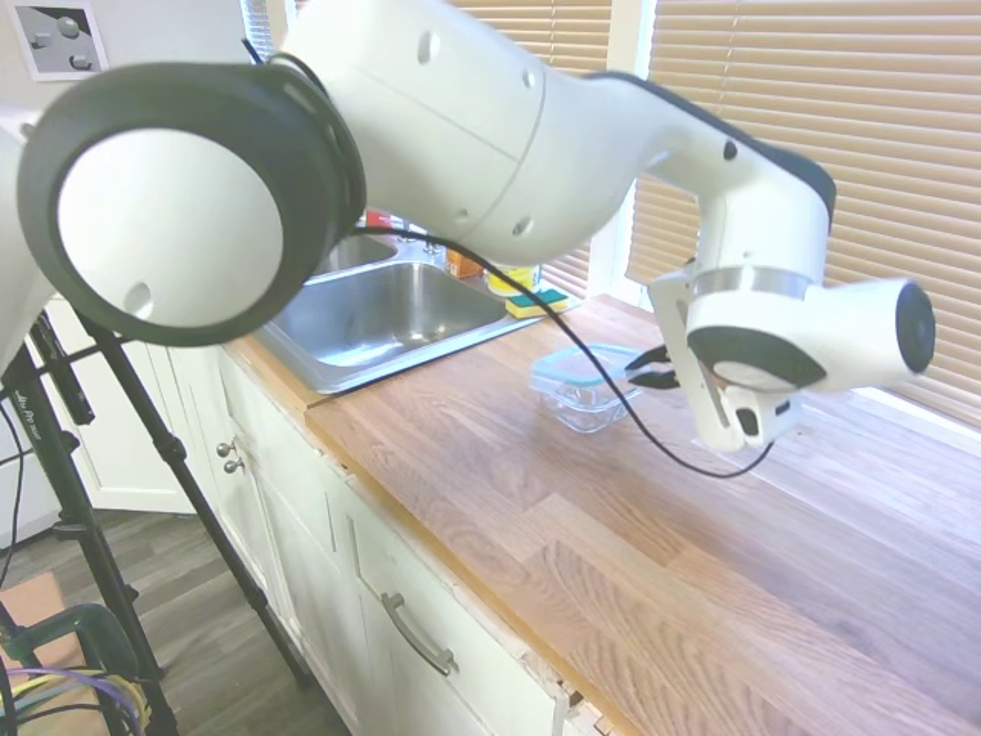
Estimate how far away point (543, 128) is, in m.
0.284
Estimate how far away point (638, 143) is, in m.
0.340
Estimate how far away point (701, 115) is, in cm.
40.2
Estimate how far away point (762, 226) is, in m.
0.437
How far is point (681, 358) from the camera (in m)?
0.638
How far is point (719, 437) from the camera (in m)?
0.627
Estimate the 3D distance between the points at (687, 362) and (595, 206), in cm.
36.0
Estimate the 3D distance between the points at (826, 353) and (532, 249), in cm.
26.1
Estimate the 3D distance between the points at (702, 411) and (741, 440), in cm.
5.5
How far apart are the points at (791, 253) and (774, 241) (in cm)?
1.5
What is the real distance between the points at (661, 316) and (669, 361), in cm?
5.5
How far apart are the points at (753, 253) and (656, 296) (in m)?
0.207
